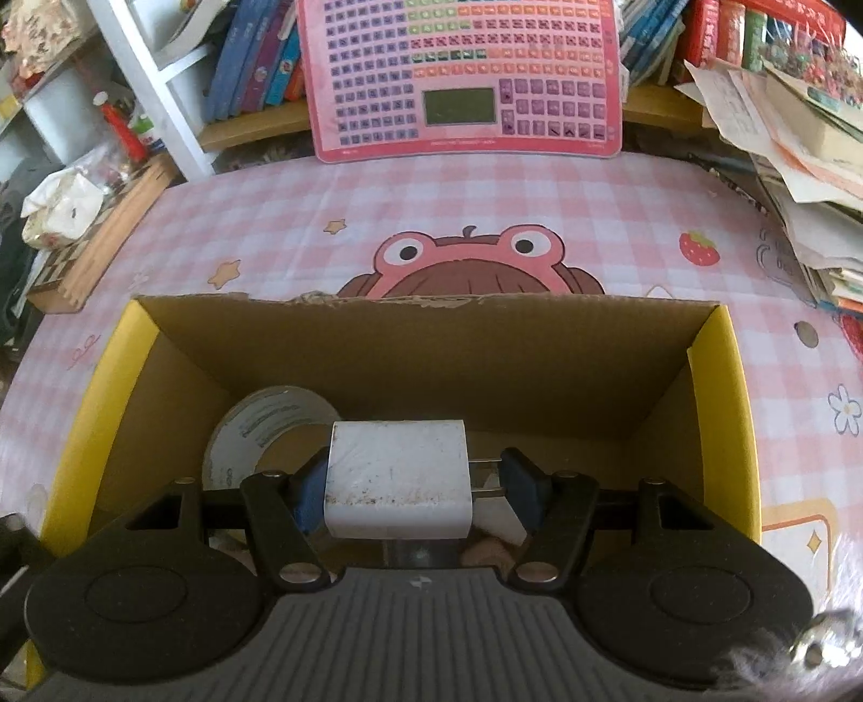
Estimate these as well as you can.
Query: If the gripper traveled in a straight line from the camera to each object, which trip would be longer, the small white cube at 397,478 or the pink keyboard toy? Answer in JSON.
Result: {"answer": "the pink keyboard toy"}
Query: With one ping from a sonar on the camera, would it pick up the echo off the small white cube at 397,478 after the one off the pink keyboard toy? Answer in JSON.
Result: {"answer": "no"}
